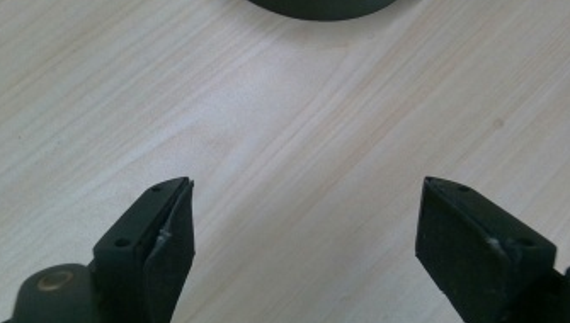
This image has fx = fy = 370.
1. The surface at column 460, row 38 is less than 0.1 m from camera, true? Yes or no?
no
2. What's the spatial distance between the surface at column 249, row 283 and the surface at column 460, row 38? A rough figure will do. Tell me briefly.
It comes to 0.17 m.
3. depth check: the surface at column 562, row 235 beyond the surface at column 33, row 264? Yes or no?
yes
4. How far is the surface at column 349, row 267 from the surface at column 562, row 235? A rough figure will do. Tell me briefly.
About 0.12 m, straight-line.
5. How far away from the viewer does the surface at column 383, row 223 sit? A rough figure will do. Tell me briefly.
0.19 m.
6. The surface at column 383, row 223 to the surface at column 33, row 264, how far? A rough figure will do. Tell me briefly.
It's about 0.17 m.
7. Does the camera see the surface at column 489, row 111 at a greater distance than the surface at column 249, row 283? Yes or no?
yes
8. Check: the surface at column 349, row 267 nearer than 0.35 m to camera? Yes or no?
yes
